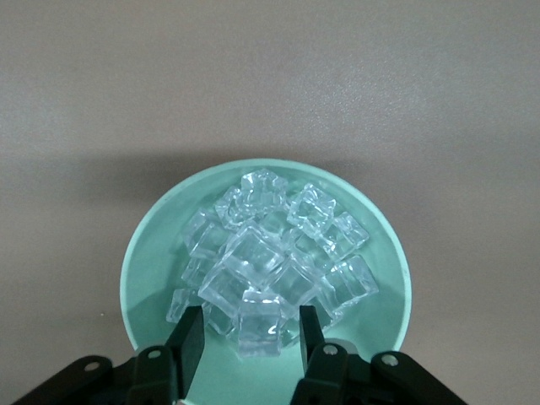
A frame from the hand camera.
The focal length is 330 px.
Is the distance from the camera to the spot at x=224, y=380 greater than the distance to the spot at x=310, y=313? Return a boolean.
true
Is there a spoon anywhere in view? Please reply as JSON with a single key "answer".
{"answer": "no"}
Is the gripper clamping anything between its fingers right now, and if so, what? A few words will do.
Nothing clamped between its fingers
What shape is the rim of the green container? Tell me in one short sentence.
The rim of the green container is round.
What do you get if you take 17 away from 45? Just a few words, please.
Twenty-eight
